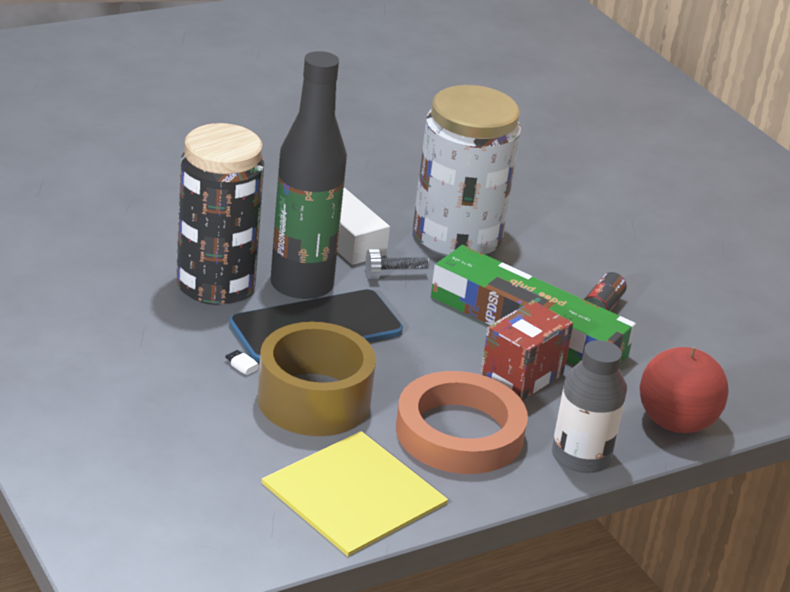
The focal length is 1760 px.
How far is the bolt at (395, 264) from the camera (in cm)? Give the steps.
Actual size ~ 6.1 cm
Edges: (366, 264), (428, 264)
Size in the image = 428 - 366 = 62 px
Depth = focal length * actual size / size in the image = 1760 * 6.1 / 62 = 173.2 cm
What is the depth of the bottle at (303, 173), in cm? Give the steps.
Actual size ~ 5.8 cm
Edges: (278, 171), (344, 178)
Size in the image = sqrt((344 - 278)**2 + (178 - 171)**2) = 66 px
Depth = focal length * actual size / size in the image = 1760 * 5.8 / 66 = 154.7 cm
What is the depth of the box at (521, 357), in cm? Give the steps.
Actual size ~ 7.8 cm
Edges: (505, 385), (549, 309)
Size in the image = sqrt((549 - 505)**2 + (385 - 309)**2) = 88 px
Depth = focal length * actual size / size in the image = 1760 * 7.8 / 88 = 156.0 cm
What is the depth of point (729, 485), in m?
2.186
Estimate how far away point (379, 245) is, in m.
1.689
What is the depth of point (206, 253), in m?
1.566
